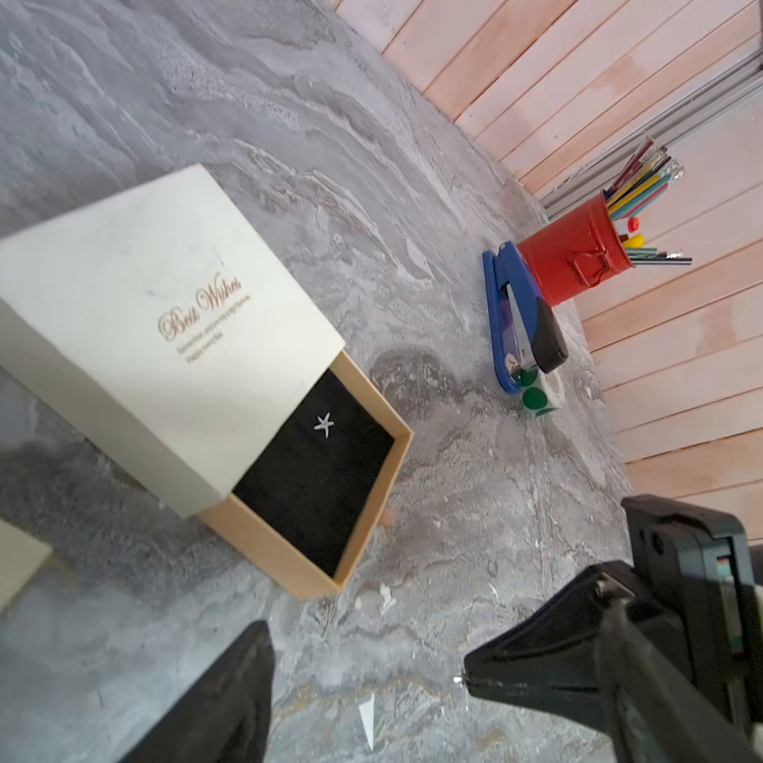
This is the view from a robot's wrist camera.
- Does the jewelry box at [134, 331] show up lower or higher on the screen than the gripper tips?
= higher
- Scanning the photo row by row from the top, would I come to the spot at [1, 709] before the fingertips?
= no
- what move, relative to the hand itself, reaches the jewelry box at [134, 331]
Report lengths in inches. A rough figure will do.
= left 4 / up 2 / forward 3
